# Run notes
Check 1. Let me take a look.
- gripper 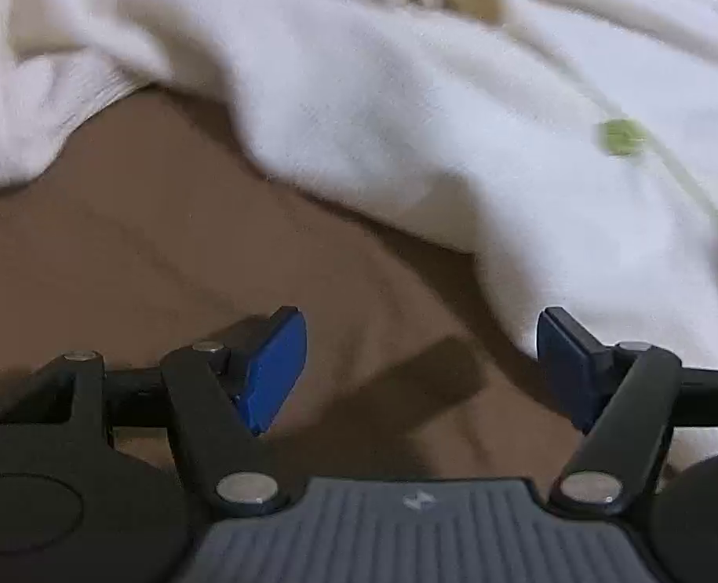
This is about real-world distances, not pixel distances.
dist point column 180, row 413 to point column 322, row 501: 29 mm
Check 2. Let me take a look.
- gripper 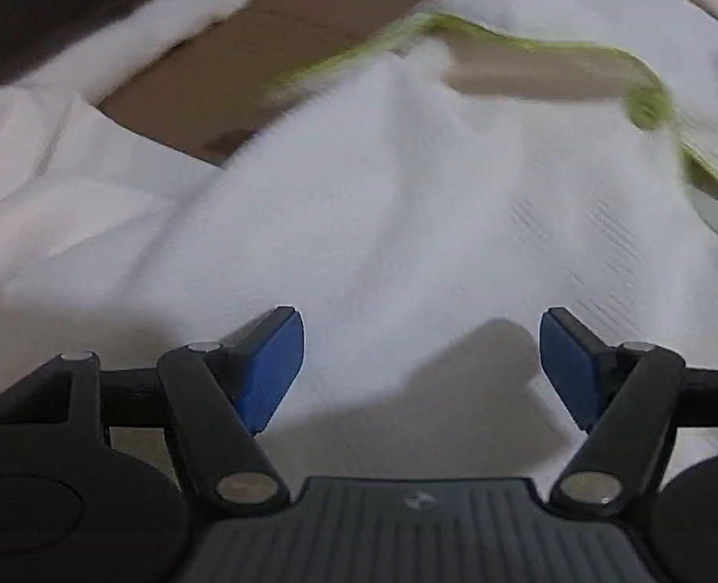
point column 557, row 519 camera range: 61 mm
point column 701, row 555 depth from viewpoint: 51 mm
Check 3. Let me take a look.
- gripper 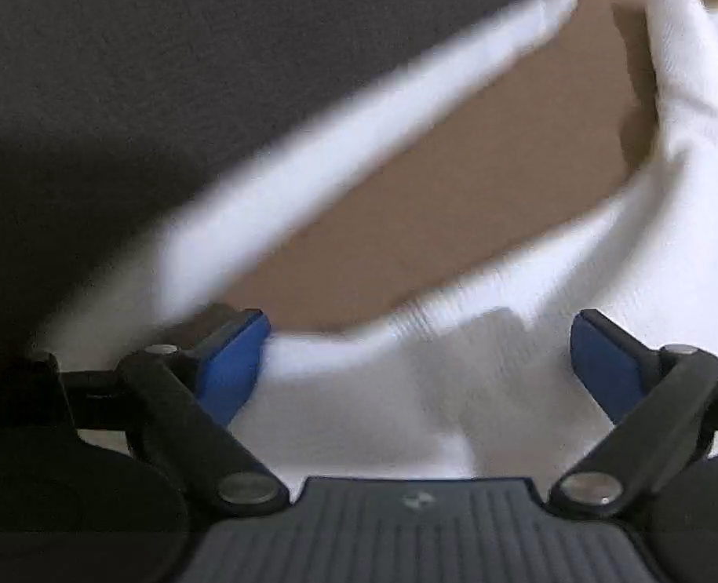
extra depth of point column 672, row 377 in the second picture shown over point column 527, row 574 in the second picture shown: 35 mm
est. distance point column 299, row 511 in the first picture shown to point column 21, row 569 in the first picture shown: 34 mm
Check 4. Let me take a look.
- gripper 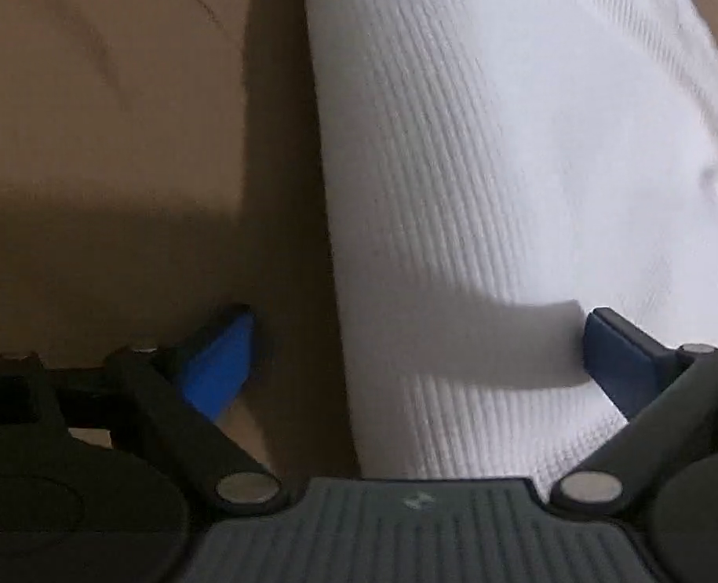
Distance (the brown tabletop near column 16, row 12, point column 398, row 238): 109 mm
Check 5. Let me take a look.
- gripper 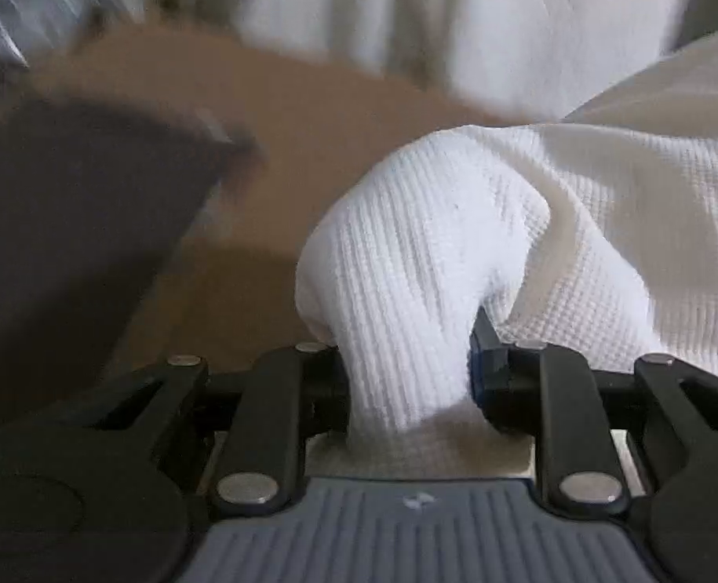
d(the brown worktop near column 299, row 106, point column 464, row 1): 318 mm
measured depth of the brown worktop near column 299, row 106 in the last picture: 791 mm
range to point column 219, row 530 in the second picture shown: 62 mm
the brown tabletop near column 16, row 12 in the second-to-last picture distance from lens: 114 mm
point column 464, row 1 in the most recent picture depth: 834 mm
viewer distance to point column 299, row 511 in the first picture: 66 mm
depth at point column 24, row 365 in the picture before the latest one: 92 mm
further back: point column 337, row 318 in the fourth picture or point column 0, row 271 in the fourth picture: point column 337, row 318 in the fourth picture
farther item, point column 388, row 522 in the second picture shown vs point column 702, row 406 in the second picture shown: point column 702, row 406 in the second picture shown
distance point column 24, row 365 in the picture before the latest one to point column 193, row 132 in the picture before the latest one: 70 mm
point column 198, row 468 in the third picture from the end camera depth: 76 mm
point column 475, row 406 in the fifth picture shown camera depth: 108 mm
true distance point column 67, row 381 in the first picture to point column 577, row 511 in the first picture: 82 mm
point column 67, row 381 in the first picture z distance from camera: 93 mm
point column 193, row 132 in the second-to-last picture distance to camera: 136 mm
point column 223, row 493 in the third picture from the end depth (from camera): 69 mm
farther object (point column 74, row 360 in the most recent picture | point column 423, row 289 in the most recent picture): point column 74, row 360 in the most recent picture
